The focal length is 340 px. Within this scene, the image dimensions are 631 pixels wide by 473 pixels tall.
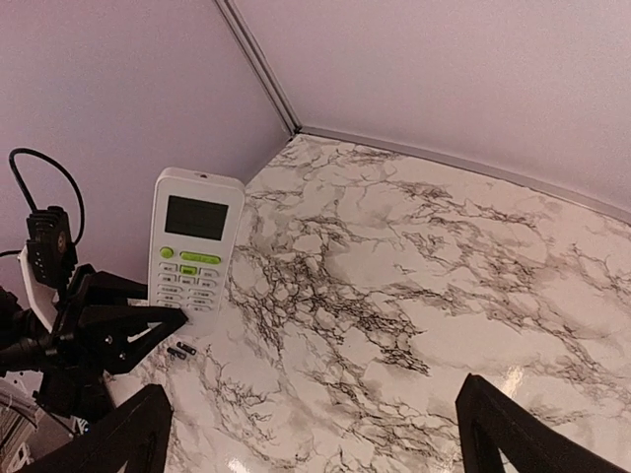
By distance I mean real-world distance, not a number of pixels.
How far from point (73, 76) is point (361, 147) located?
59.4 cm

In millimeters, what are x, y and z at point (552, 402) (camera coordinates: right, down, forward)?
(264, 182, 269)

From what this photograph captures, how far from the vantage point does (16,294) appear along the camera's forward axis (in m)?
0.517

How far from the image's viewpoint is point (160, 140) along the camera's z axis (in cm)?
65.9

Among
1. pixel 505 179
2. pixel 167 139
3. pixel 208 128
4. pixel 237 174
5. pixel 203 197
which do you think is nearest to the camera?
pixel 203 197

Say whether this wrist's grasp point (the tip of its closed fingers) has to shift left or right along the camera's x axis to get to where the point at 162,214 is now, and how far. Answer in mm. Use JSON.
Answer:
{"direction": "left", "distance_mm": 91}

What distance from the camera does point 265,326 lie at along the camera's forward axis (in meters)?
0.495

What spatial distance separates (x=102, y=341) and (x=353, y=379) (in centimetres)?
29.1

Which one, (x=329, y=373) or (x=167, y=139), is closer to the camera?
(x=329, y=373)

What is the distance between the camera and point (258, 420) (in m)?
0.401

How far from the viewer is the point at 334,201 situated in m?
0.605

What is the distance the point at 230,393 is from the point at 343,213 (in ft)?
1.126

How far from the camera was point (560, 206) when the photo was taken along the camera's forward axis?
40.3 cm

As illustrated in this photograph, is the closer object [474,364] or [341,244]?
[474,364]

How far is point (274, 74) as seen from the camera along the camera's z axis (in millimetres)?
761

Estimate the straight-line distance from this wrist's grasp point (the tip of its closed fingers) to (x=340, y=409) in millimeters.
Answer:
323

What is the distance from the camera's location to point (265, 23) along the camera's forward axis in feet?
2.067

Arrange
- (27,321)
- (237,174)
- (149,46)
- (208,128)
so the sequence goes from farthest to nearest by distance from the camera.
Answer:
(237,174) > (208,128) > (149,46) > (27,321)

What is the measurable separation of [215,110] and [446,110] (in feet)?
1.630

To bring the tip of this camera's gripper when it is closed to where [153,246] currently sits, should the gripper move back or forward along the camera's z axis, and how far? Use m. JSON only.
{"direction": "forward", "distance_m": 0.112}

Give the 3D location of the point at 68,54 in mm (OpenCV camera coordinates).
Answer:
(-447, -335, 464)

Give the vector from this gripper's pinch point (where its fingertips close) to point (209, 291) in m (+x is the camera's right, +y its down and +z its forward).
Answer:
(-0.072, -0.011, 0.139)

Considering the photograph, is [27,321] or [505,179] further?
[505,179]

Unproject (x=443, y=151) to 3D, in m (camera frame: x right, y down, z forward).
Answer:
(0.250, -0.153, 0.582)

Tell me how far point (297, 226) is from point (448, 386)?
372mm

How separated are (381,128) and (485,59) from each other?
296mm

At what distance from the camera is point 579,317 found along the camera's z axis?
1.006ft
